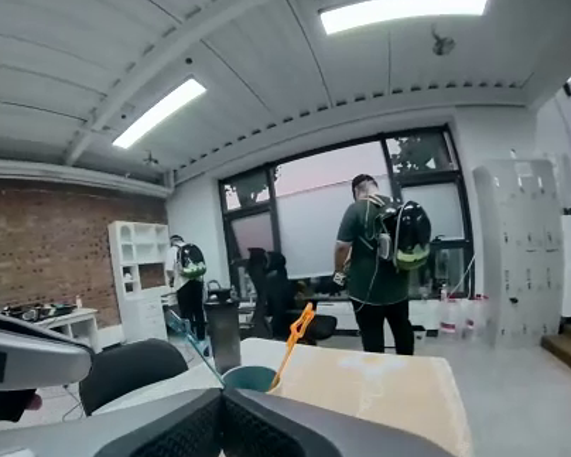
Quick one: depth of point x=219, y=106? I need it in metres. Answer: 2.33 meters, roughly.
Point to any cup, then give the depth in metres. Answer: x=249, y=377, 0.25 meters
